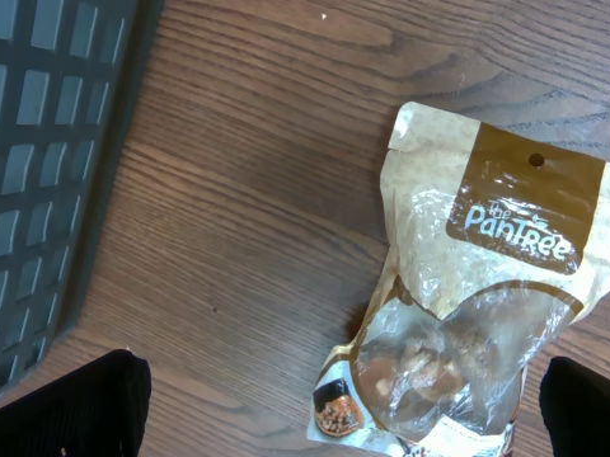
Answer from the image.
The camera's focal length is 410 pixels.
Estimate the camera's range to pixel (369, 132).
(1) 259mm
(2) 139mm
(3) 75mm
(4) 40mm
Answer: (1) 259mm
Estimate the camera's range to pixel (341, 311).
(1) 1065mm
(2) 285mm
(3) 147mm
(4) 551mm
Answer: (2) 285mm
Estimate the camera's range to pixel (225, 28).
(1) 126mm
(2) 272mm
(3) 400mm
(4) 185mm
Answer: (2) 272mm
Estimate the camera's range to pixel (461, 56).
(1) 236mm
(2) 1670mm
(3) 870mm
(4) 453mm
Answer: (1) 236mm
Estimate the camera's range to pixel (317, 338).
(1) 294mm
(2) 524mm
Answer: (1) 294mm
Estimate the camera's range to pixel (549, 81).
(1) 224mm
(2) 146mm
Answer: (1) 224mm
